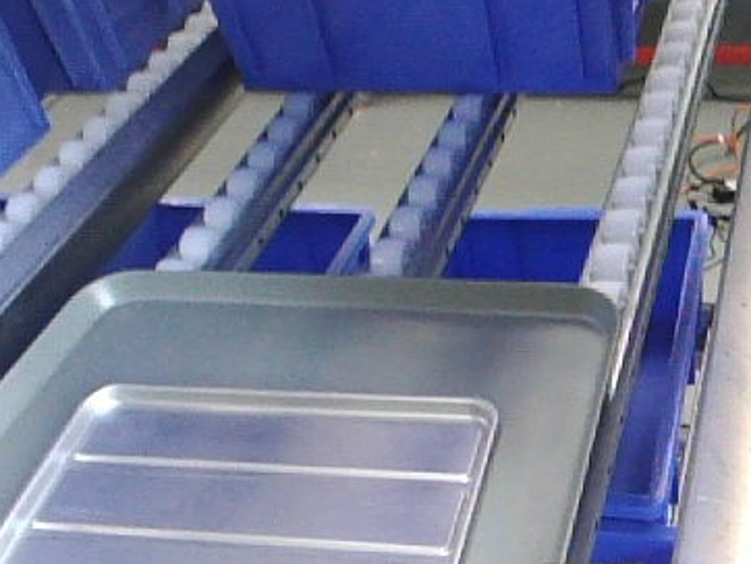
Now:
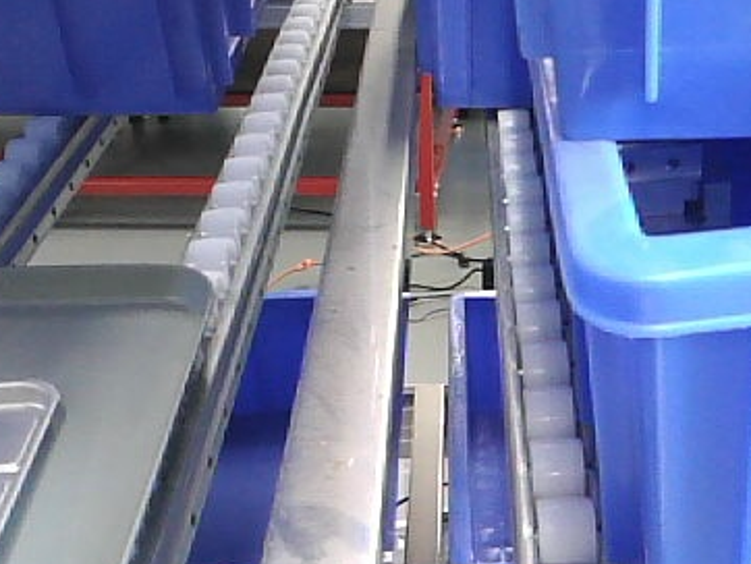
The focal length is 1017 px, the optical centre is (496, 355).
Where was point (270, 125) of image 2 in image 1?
[667, 105]
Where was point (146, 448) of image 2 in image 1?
[564, 473]
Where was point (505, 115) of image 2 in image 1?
out of view
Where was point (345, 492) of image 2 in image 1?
[733, 555]
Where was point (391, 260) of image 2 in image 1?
out of view
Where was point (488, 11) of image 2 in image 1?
out of view
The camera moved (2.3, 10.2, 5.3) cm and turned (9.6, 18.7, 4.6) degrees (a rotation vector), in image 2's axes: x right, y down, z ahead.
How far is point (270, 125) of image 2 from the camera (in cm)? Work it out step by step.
Same point in image 1: (667, 105)
Lens distortion: small
Without the rotation = (667, 105) rotated by (-9.6, -18.7, -4.6) degrees = (318, 282)
Parallax in y = 282 − 125 = 157 px
Pixels from centre = 282 − 355 = -73 px
Depth = (focal length × move down − pixels from centre × move ahead) ÷ parallax = (1017 × 10.2 − (-73) × 5.3) ÷ 157 = (10373.4 − (-386.9)) ÷ 157 = 10760.3 ÷ 157 = 68.5 cm
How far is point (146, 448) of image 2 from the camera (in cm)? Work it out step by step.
Same point in image 1: (564, 473)
Lens distortion: small
Without the rotation = (564, 473) rotated by (-9.6, -18.7, -4.6) degrees = (239, 666)
Parallax in y = 666 − 448 = 218 px
Pixels from centre = 666 − 355 = 311 px
Depth = (focal length × move down − pixels from centre × move ahead) ÷ parallax = (1017 × 10.2 − 311 × 5.3) ÷ 218 = (10373.4 − 1648.3) ÷ 218 = 8725.1 ÷ 218 = 40.0 cm
